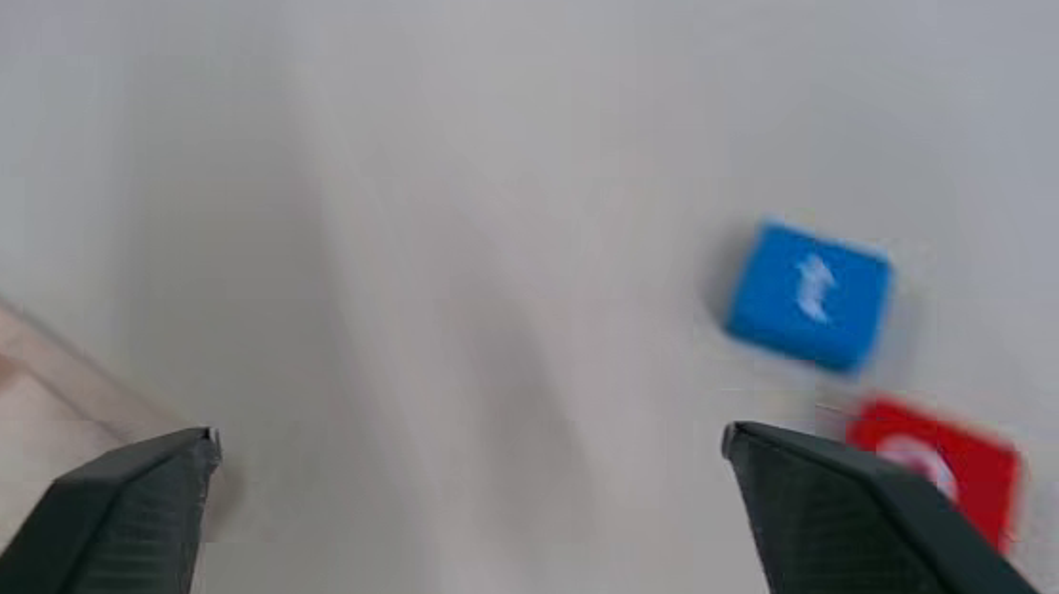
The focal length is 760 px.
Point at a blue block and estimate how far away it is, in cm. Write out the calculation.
Location: (812, 294)
Opposite edges: (743, 275), (880, 320)
Apparent size = sqrt((880 - 743)^2 + (320 - 275)^2) = 144 px
Real size: about 3.2 cm
Depth = focal length * real size / apparent size = 760 * 3.2 / 144 = 16.9 cm
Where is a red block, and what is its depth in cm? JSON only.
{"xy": [968, 465], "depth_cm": 15.2}
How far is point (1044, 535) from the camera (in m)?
0.147
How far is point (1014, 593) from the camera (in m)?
0.061
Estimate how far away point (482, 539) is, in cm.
16.0
